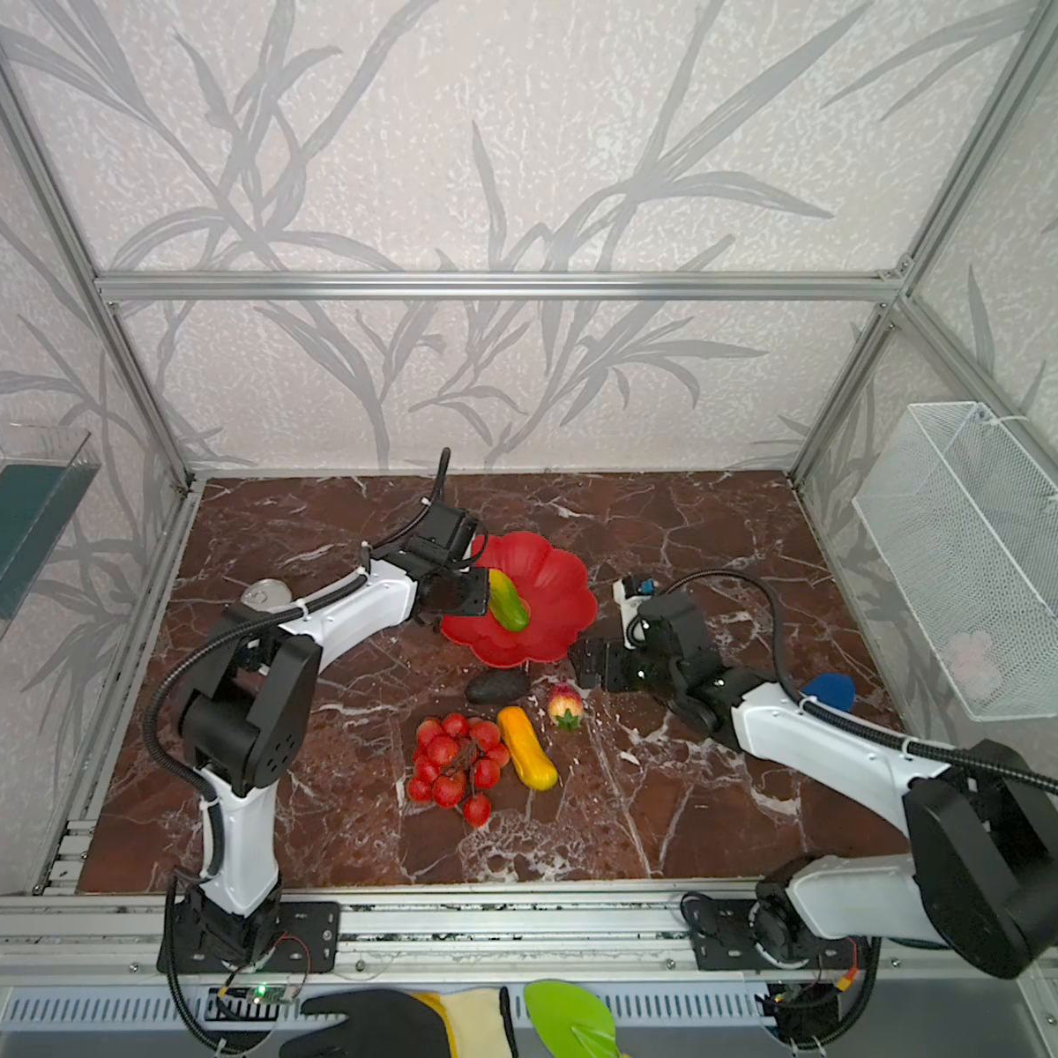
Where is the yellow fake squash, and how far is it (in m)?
(537, 767), 0.845 m
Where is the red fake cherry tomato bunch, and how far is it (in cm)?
(458, 757), 80.7 cm
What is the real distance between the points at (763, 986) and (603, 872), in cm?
20.1
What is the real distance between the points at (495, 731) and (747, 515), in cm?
64.6
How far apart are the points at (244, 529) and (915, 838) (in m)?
1.019
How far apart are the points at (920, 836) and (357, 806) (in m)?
0.628
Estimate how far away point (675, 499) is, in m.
1.210
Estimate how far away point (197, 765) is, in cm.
54.8
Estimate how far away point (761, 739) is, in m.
0.607
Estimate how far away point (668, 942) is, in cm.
76.5
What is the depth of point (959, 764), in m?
0.459
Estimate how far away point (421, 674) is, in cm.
97.8
